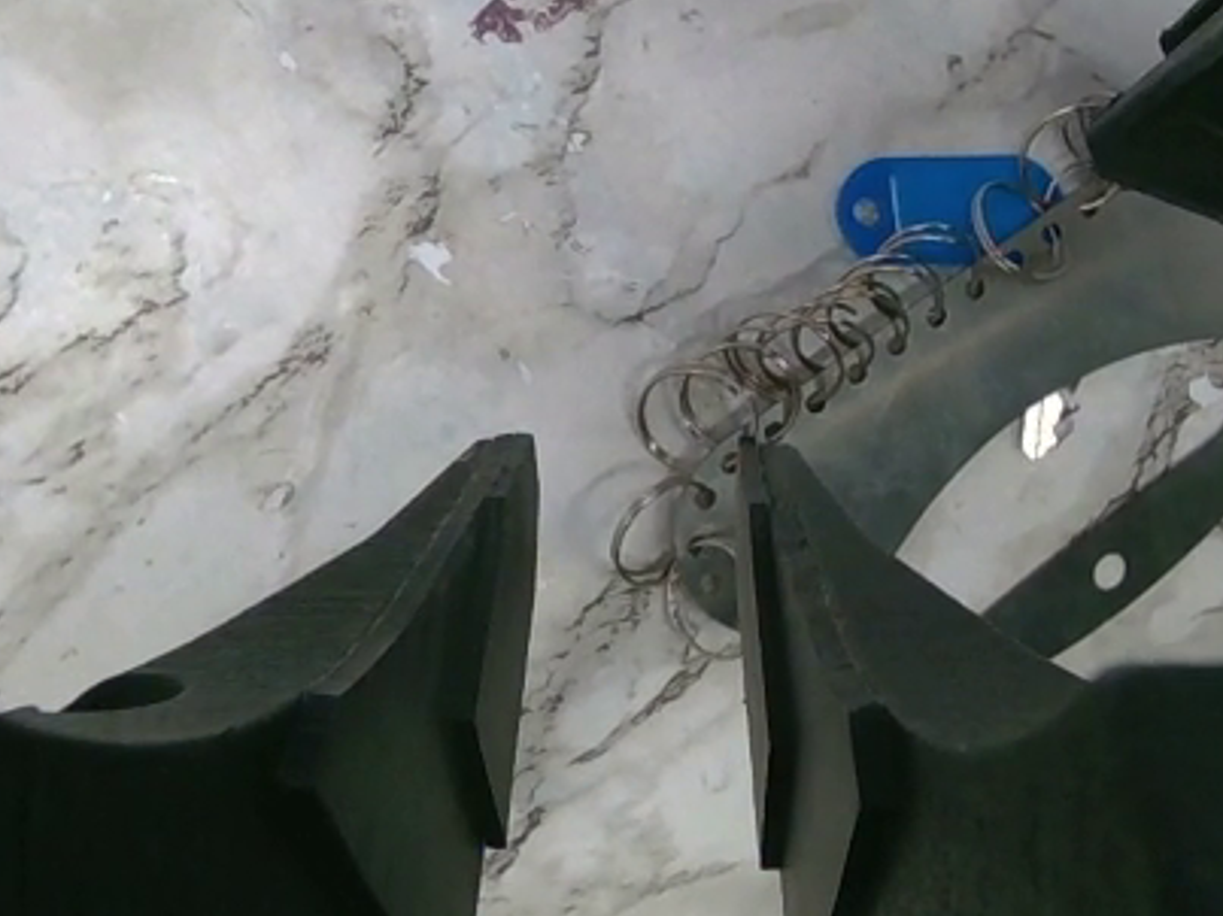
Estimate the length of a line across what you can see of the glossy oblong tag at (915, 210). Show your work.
Actual span: about 4.2 cm
Opposite edges: (836, 210), (1033, 210)
Apparent span = 1033 - 836 = 197 px
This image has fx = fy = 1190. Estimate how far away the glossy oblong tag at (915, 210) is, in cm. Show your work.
Depth = focal length * actual span / apparent span = 1190 * 4.2 / 197 = 25.4 cm
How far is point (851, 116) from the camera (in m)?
0.24
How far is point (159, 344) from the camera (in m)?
0.21
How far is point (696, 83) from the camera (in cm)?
23.3
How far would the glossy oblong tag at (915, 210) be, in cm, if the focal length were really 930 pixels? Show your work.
Depth = focal length * actual span / apparent span = 930 * 4.2 / 197 = 19.8 cm
